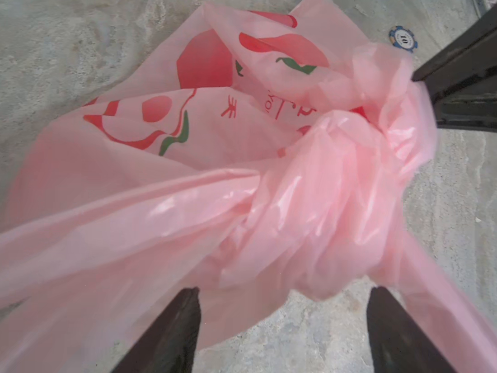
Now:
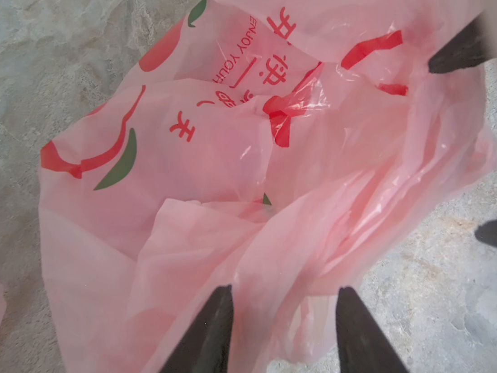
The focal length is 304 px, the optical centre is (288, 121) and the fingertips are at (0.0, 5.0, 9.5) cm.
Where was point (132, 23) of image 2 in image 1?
[146, 7]
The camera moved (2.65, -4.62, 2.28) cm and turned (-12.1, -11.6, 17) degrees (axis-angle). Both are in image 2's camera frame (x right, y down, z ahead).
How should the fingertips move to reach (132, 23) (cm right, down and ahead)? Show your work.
Same point in image 1: (146, 7)
Lens distortion: small
Corrected for the turn = (146, 7) rotated by (12.1, 11.6, -17) degrees = (170, -19)
Shift in y = -19 − 23 = -42 px
Pixels from centre = -19 − 121 = -140 px
Depth = (focal length × move down − pixels from centre × move ahead) ÷ shift = (304 × (-4.62) − (-140) × 2.28) ÷ (-42) = (-1404.48 − (-319.2)) ÷ (-42) = -1085.28 ÷ (-42) = 25.8 cm
Right of the camera ≈ -13.3 cm
Down from the camera ≈ -7.8 cm
Offset = (right, down, depth) − fingertips = (-13.3, -7.8, 25.8) − (0.0, 5.0, 9.5) = (-13.3, -12.8, 16.3) cm
Is that point where the fingertips would close? no
